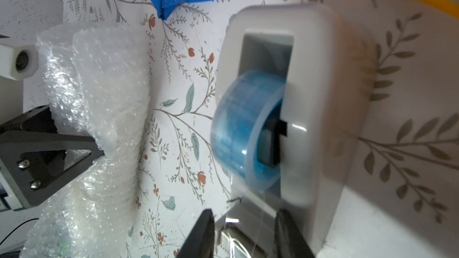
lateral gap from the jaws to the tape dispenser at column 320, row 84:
2.3 cm right
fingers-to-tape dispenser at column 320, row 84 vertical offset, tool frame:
6.4 cm up
